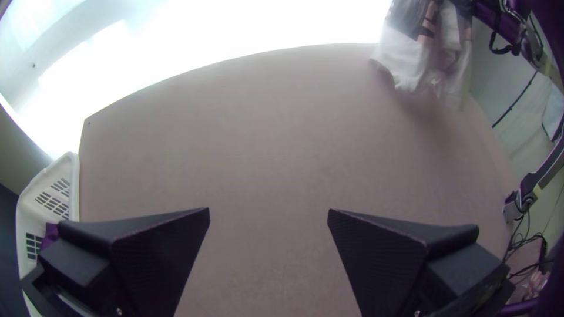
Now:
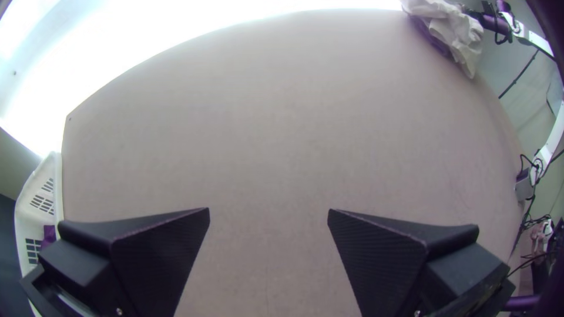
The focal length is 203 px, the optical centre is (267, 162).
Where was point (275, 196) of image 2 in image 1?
[277, 202]
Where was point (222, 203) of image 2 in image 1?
[230, 206]
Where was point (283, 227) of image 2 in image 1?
[284, 229]
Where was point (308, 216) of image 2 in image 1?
[305, 220]
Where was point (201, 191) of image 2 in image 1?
[211, 194]
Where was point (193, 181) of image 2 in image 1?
[203, 185]
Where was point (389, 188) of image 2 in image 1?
[376, 199]
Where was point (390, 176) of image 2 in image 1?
[378, 188]
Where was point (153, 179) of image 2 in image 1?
[164, 181]
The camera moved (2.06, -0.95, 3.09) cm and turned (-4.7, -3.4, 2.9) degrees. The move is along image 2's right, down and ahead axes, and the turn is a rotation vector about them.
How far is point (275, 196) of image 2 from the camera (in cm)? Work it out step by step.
Same point in image 1: (277, 202)
Lens distortion: small
Without the rotation = (277, 202) rotated by (4.7, 3.4, -2.9) degrees = (291, 184)
Disparity in x = 291 - 275 = 16 px
Pixels from centre = 291 - 267 = 24 px
Depth = (focal length * move right - pixels from centre * move ahead) / disparity = (203 * 2.06 - 24 * 3.09) / 16 = (418.18 - 74.16) / 16 = 344.02 / 16 = 21.5 cm
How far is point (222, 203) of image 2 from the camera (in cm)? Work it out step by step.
Same point in image 1: (230, 206)
Lens distortion: small
Without the rotation = (230, 206) rotated by (4.7, 3.4, -2.9) degrees = (245, 190)
Disparity in x = 245 - 222 = 23 px
Pixels from centre = 245 - 267 = -22 px
Depth = (focal length * move right - pixels from centre * move ahead) / disparity = (203 * 2.06 - (-22) * 3.09) / 23 = (418.18 - (-67.98)) / 23 = 486.16 / 23 = 21.1 cm
